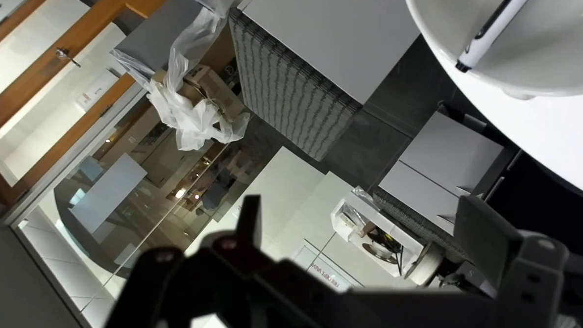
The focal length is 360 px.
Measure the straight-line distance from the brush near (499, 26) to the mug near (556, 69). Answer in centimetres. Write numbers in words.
four centimetres

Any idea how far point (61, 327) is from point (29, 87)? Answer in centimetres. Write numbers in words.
two hundred six centimetres

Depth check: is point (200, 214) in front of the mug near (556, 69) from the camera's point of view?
no

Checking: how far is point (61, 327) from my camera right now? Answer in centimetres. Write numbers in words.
two hundred eleven centimetres

